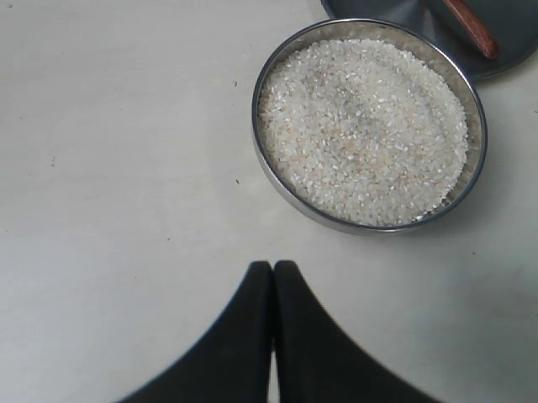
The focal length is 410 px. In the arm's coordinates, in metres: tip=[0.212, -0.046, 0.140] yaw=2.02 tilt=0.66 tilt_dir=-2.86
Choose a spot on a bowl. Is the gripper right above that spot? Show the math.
Bowl: at (289, 197)
Spot straight below the gripper: (238, 300)
Offset right in the picture ~ 0.023 m
Offset up in the picture ~ 0.053 m
Picture right, in the arm's axes = (cos(yaw), sin(yaw)) = (cos(2.02), sin(2.02)) = (-0.434, 0.901)
Picture up, in the arm's axes = (-sin(yaw), cos(yaw)) = (-0.901, -0.434)
Move = offset right * picture right + offset up * picture up = 0.023 * (-0.434, 0.901) + 0.053 * (-0.901, -0.434) = (-0.058, -0.002) m
New position = tip + move = (0.212, -0.046) + (-0.058, -0.002) = (0.154, -0.048) m
Length of the move = sqrt((-0.058)**2 + (-0.002)**2) = 0.058 m
Lined up (within 0.02 m)? 0.058 >= 0.02, so no
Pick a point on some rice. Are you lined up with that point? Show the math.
Rice: at (363, 131)
Spot straight below the gripper: (238, 300)
Offset right in the picture ~ 0.068 m
Offset up in the picture ~ 0.096 m
Picture right, in the arm's axes = (cos(yaw), sin(yaw)) = (cos(2.02), sin(2.02)) = (-0.434, 0.901)
Picture up, in the arm's axes = (-sin(yaw), cos(yaw)) = (-0.901, -0.434)
Move = offset right * picture right + offset up * picture up = 0.068 * (-0.434, 0.901) + 0.096 * (-0.901, -0.434) = (-0.116, 0.020) m
New position = tip + move = (0.212, -0.046) + (-0.116, 0.020) = (0.096, -0.026) m
Length of the move = sqrt((-0.116)**2 + 0.020**2) = 0.118 m
Lined up (within 0.02 m)? 0.118 >= 0.02, so no
